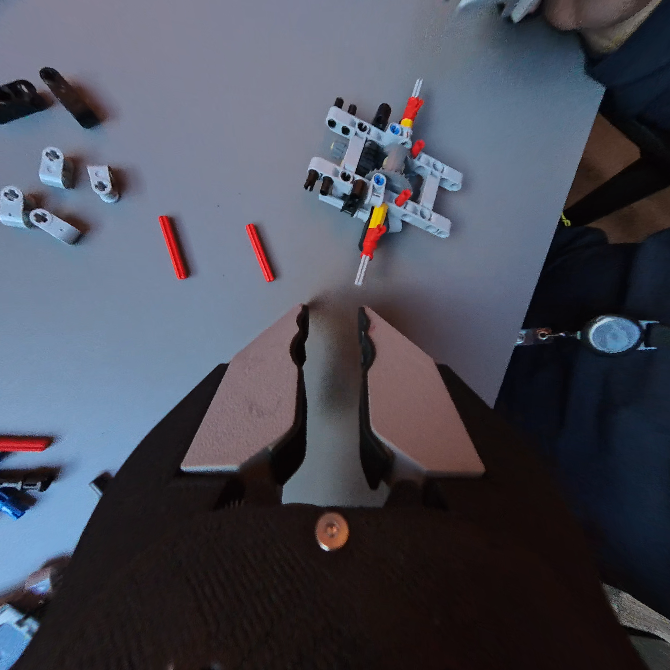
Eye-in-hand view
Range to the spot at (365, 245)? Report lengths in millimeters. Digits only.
149

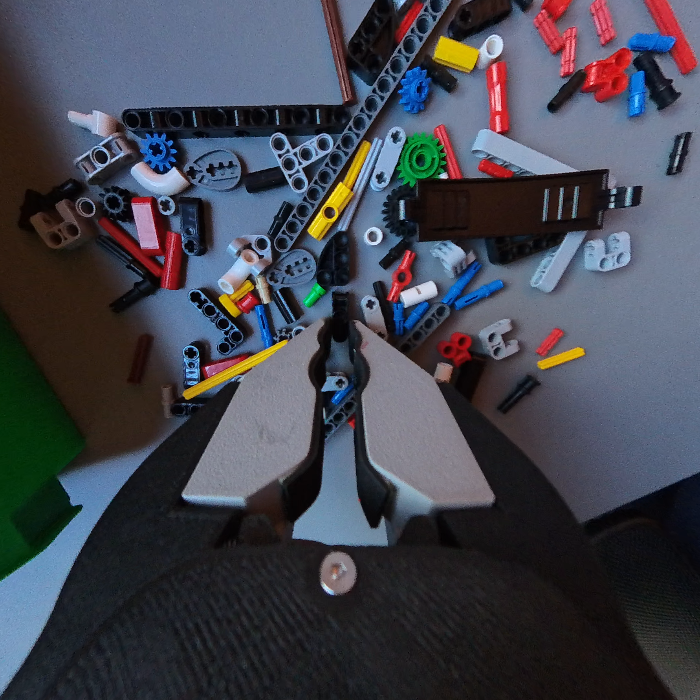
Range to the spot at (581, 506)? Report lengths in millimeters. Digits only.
200

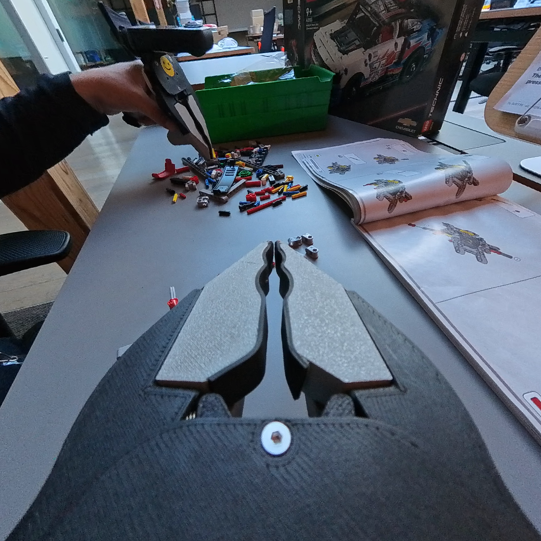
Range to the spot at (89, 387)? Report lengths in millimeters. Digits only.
188

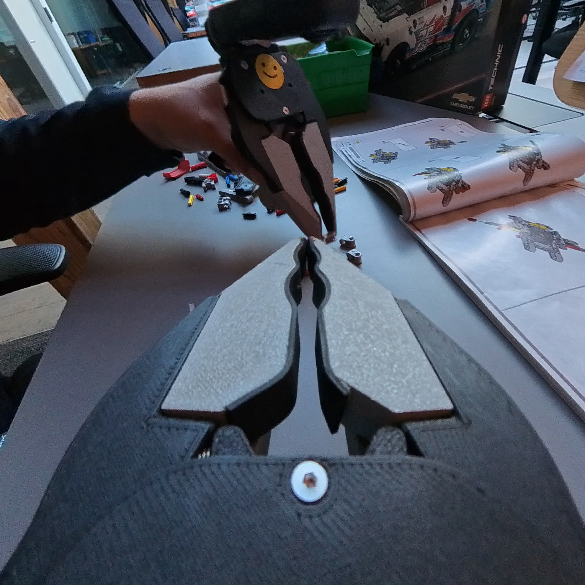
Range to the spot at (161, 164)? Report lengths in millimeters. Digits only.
304

